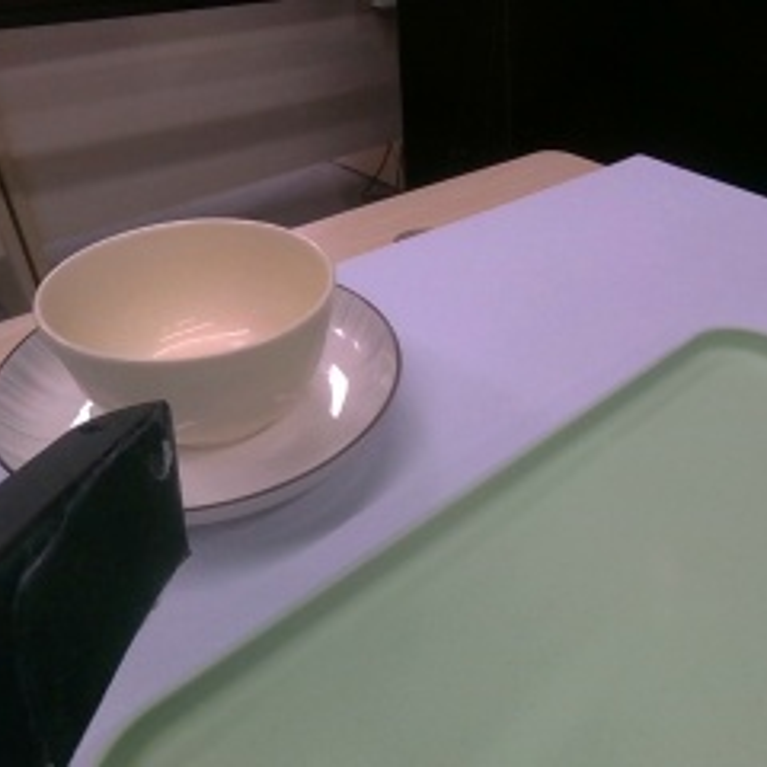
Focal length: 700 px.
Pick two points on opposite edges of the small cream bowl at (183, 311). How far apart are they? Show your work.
Physical span ≈ 11.7 cm
Edges: (35, 299), (321, 351)
Apparent span = √((321 - 35)² + (351 - 299)²) = 291 px
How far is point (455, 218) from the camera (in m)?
0.562
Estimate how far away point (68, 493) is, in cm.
6.8
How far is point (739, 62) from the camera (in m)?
0.918
